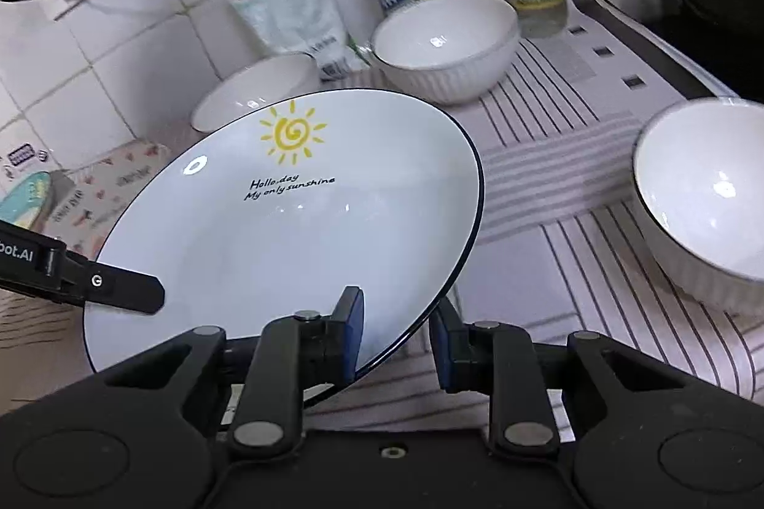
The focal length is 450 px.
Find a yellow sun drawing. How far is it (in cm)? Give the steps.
Location: (291, 132)
Endpoints: (270, 155), (309, 109)
Size in the image = √((309 - 270)² + (155 - 109)²) = 60 px
True size ≈ 3.4 cm
Distance = focal length · true size / size in the image = 450 · 3.4 / 60 = 25.5 cm
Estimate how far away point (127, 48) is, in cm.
45.6
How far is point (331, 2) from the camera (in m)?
0.426
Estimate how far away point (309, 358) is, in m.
0.092
